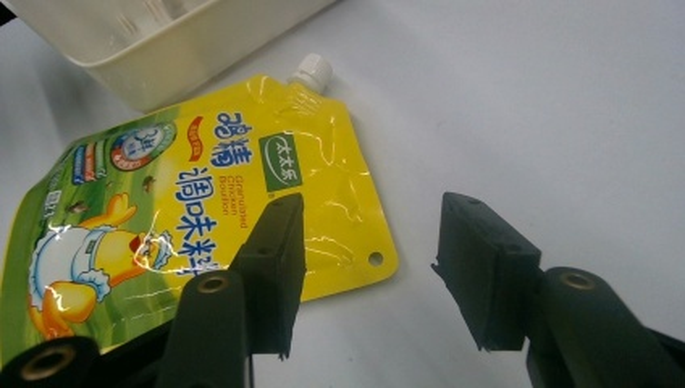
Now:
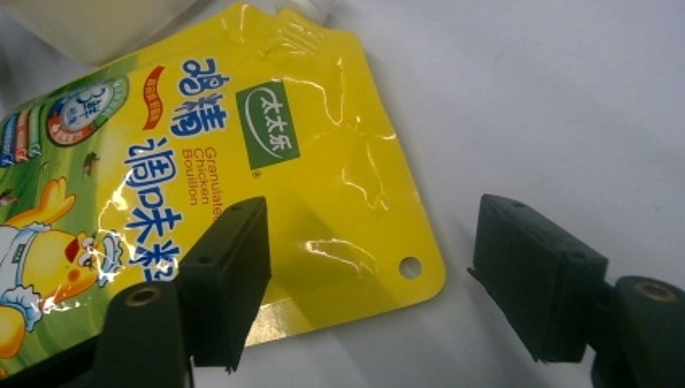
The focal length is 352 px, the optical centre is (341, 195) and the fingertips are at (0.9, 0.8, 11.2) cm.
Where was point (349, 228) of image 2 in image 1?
[335, 233]
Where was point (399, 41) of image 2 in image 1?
[374, 108]
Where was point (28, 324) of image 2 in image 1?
[98, 296]
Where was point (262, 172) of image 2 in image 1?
[275, 194]
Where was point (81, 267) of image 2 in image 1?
[142, 256]
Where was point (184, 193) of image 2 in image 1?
[219, 206]
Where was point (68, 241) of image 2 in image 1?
[131, 238]
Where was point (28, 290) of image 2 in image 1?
[99, 272]
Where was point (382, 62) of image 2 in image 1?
[361, 122]
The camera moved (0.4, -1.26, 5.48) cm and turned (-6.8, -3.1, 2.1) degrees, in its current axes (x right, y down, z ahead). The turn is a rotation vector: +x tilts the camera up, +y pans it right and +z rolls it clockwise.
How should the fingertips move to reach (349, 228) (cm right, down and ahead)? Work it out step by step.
In image 1: (335, 233)
Lens distortion: small
Without the rotation = (335, 233) rotated by (6.8, 3.1, -2.1) degrees = (355, 191)
Disparity in y = 191 - 228 = -37 px
Pixels from centre = 191 - 195 = -4 px
Depth = (focal length · move down - pixels from centre · move ahead) / disparity = (352 · (-1.26) - (-4) · 5.48) / (-37) = (-443.52 - (-21.92)) / (-37) = -421.6 / (-37) = 11.4 cm
Right of the camera = (x - centre x) · depth / focal length = (349 - 341) · 11.4 / 352 = 0.3 cm
Down from the camera = (y - centre y) · depth / focal length = (228 - 195) · 11.4 / 352 = 1.1 cm
Offset = (right, down, depth) - fingertips = (0.3, 1.1, 11.4) - (0.9, 0.8, 11.2) = (-0.6, 0.3, 0.2) cm
Is that point where the fingertips would close? yes
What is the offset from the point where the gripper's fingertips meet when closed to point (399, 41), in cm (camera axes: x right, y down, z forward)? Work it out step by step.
In image 1: (374, 108)
Lens distortion: small
Without the rotation = (374, 108) rotated by (6.8, 3.1, -2.1) degrees = (391, 60)
Disparity in y = 60 - 41 = 19 px
Pixels from centre = 60 - 195 = -135 px
Depth = (focal length · move down - pixels from centre · move ahead) / disparity = (352 · (-1.26) - (-135) · 5.48) / 19 = (-443.52 - (-739.8)) / 19 = 296.28 / 19 = 15.6 cm
Right of the camera = (x - centre x) · depth / focal length = (399 - 341) · 15.6 / 352 = 2.6 cm
Down from the camera = (y - centre y) · depth / focal length = (41 - 195) · 15.6 / 352 = -6.8 cm
Offset = (right, down, depth) - fingertips = (2.6, -6.8, 15.6) - (0.9, 0.8, 11.2) = (1.7, -7.6, 4.4) cm
Is that point where the fingertips would close? no
